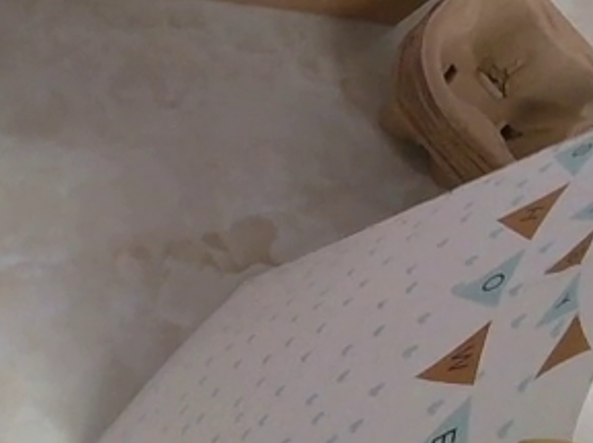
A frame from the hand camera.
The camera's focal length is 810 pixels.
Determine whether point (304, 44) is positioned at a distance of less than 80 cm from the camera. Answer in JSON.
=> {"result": true}
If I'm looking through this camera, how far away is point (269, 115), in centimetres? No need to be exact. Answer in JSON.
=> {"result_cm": 42}
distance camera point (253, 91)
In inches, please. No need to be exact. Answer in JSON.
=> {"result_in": 16}
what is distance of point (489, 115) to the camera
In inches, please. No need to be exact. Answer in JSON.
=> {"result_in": 17}
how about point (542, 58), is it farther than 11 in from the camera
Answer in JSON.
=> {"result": true}
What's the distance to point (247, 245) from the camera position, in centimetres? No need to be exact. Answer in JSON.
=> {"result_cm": 39}
